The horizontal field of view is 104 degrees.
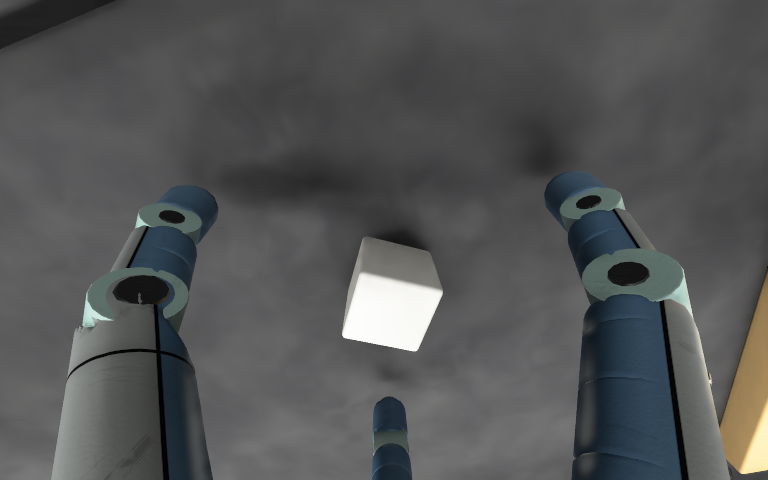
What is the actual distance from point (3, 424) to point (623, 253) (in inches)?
13.79

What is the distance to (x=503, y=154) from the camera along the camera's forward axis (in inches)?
4.99

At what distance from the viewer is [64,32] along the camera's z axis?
105 millimetres

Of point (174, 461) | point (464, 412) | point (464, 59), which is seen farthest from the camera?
point (464, 412)

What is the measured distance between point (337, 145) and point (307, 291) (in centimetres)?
7.6

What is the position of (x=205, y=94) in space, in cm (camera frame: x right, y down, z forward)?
(-6.8, -5.6, 11.5)

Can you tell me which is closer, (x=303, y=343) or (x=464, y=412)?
(x=303, y=343)

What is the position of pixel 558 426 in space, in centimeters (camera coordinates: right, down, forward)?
(12.2, 13.0, 20.9)

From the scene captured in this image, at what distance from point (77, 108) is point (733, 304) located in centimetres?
32.7

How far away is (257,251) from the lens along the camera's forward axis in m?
0.144

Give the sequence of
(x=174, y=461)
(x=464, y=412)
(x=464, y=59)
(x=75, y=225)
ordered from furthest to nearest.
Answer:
(x=464, y=412) → (x=75, y=225) → (x=464, y=59) → (x=174, y=461)

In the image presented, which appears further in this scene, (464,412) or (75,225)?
(464,412)

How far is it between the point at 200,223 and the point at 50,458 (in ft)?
0.877

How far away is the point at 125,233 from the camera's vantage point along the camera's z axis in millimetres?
139

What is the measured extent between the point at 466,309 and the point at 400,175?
0.082 m

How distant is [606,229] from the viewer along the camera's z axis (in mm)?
79

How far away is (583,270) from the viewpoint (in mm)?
78

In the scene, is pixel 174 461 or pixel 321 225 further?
pixel 321 225

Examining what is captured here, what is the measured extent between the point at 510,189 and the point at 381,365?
0.403 ft

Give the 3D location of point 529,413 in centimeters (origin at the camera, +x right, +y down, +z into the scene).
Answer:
(9.8, 11.7, 20.2)

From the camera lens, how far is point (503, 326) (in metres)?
0.168

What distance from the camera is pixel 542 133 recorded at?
0.123 m

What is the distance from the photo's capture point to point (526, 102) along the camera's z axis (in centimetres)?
11.8
